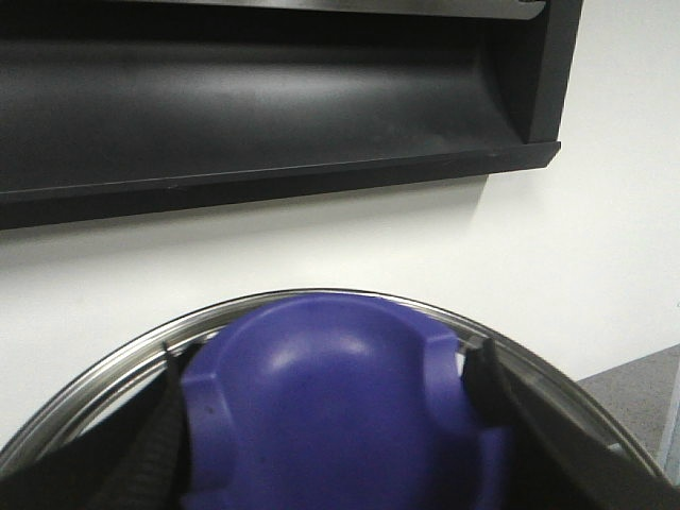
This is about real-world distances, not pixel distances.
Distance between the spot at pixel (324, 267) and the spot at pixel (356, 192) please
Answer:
~7.2 cm
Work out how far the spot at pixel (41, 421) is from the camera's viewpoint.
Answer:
~14.2 cm
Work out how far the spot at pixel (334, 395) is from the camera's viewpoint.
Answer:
~9.7 cm
